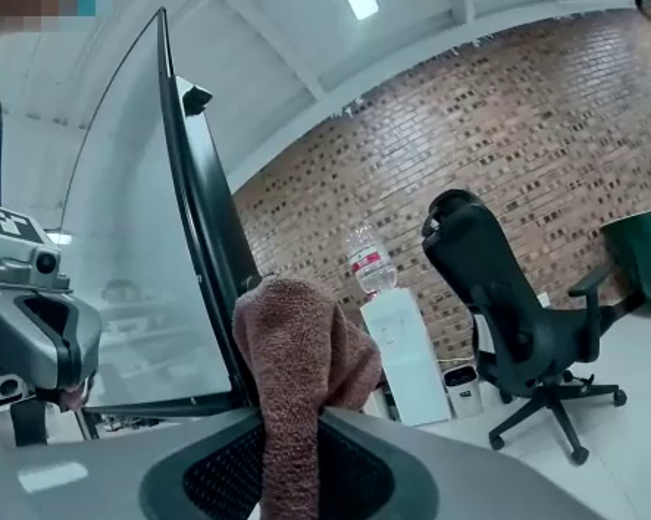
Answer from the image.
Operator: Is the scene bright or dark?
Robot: Bright
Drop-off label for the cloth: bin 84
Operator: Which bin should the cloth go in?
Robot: The cloth should go in bin 84.
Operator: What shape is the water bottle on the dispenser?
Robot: It is roughly cylindrical.
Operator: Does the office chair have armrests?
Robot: Yes, it does.
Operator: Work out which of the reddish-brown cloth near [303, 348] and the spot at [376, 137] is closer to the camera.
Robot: the reddish-brown cloth near [303, 348]
